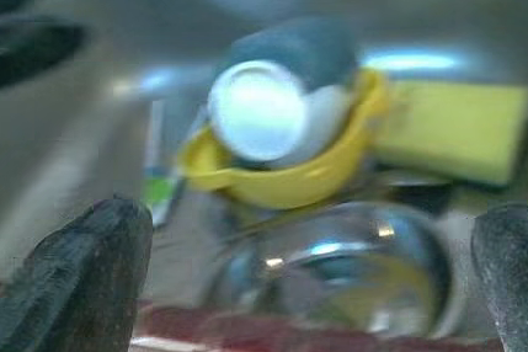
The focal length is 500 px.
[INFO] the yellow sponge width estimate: 0.082 m
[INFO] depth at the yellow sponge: 0.306 m
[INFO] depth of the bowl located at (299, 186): 0.292 m
